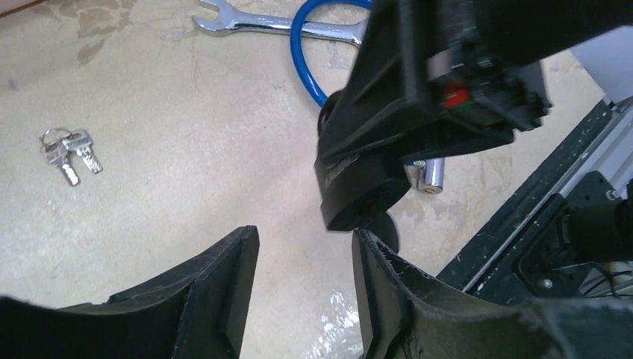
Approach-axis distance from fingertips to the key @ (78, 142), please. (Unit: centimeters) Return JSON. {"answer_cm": 12.4}
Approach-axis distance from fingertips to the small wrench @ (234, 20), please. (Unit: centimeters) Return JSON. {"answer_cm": 27.1}
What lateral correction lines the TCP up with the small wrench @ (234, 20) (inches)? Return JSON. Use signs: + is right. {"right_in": -3.3}
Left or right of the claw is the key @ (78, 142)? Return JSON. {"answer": "left"}
